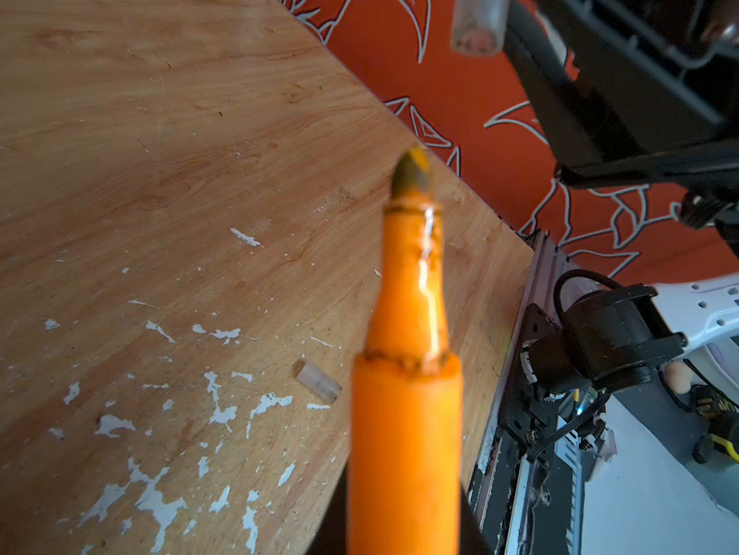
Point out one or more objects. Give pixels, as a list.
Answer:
- orange pen (406,385)
- clear pen cap (475,19)

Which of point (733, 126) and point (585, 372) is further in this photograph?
point (585, 372)

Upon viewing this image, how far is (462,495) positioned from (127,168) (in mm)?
345

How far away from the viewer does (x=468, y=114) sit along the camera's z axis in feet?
1.877

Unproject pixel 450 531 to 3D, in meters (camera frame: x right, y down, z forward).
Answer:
(0.013, 0.038, 0.052)

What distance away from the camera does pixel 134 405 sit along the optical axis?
21.6 centimetres

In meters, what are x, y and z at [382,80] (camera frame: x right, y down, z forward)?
(0.028, -0.366, 0.621)

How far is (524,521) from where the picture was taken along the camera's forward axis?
0.294 meters

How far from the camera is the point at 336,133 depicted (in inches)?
17.78

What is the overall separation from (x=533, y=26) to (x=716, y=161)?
67mm

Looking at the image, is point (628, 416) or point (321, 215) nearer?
point (321, 215)

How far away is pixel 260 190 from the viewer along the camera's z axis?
13.47 inches

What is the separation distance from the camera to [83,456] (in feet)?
0.643

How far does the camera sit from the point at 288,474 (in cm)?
23.3

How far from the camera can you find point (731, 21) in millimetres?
74

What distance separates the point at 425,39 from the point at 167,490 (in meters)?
0.653

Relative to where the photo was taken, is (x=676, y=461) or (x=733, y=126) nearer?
(x=733, y=126)
